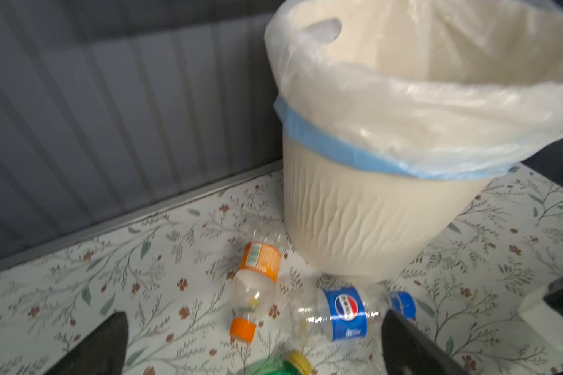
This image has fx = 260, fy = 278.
so is the orange-label bottle within 10 centimeters of the fingertips in a straight line or what? True or false?
False
Is the orange cap @ (243, 327) too far for the gripper's fingertips, given they can travel 59 centimeters at most? True or false?
False
